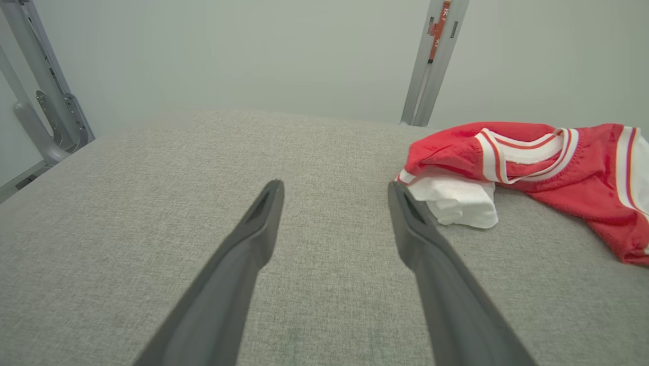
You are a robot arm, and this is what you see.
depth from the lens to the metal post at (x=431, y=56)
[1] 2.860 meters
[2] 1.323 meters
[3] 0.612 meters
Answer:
3
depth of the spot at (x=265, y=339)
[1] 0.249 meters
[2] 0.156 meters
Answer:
2
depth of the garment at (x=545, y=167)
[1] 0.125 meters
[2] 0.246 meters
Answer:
2
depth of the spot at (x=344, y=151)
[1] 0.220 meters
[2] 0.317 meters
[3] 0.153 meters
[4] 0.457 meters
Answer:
2
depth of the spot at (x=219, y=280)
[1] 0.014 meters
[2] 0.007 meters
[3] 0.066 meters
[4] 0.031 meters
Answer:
3
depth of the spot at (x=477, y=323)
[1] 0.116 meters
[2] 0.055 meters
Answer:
2
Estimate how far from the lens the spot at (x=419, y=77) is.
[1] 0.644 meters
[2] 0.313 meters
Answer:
1
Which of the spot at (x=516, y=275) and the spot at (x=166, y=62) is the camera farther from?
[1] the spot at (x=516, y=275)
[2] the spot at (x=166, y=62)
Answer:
2
